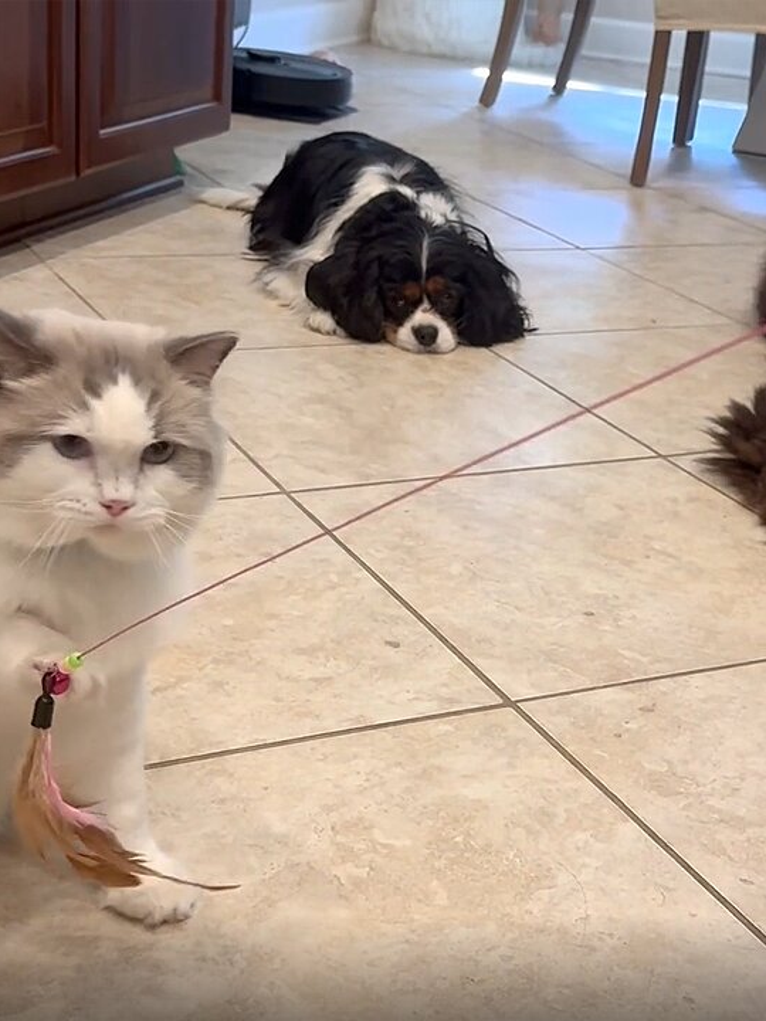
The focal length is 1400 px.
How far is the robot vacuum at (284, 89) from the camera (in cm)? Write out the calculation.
Opposite edges: (231, 79), (352, 93)
Real span: about 40.7 cm
Span in the image = sqrt((352 - 231)^2 + (93 - 79)^2) = 122 px
Depth = focal length * real span / span in the image = 1400 * 40.7 / 122 = 467.0 cm
